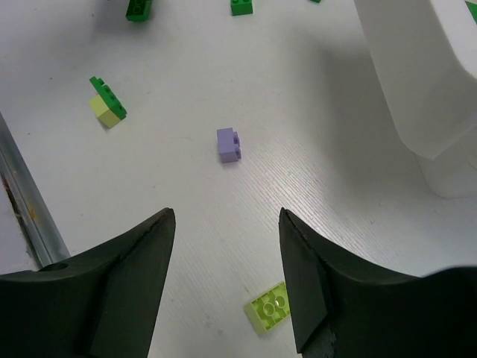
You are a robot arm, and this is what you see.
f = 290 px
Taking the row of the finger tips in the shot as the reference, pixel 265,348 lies below it.
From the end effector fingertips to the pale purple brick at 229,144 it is 0.204m.
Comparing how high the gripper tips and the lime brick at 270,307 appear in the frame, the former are higher.
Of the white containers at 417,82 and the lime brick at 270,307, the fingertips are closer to the white containers.
